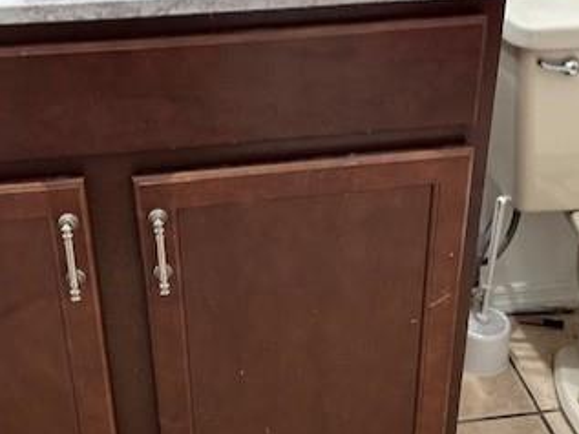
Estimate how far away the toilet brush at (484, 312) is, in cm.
173.3
